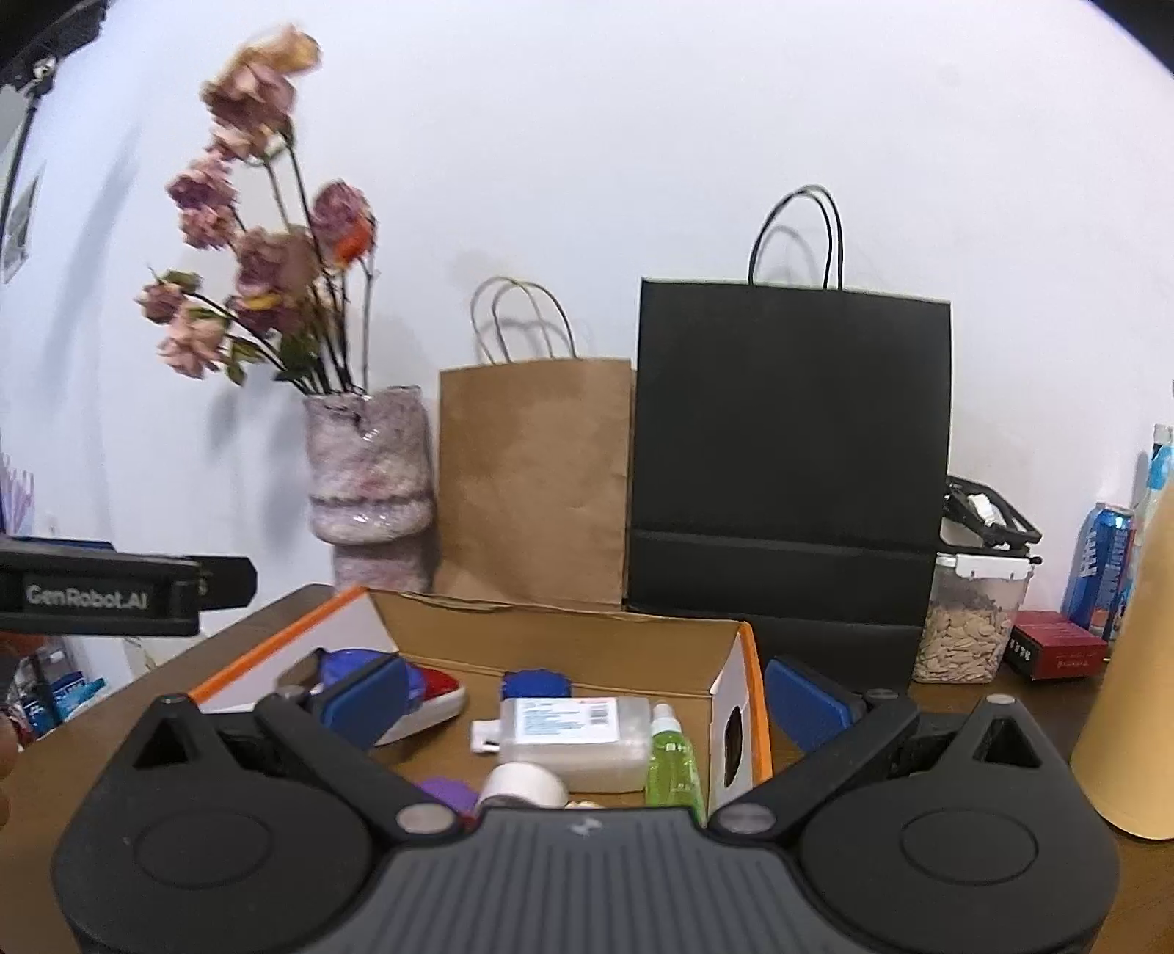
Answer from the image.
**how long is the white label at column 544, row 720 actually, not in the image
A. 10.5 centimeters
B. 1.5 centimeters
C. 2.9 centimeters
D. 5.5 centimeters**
D. 5.5 centimeters

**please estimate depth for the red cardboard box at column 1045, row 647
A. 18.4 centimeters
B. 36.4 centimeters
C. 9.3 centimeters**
B. 36.4 centimeters

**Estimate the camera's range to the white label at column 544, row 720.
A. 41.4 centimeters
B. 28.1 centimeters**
B. 28.1 centimeters

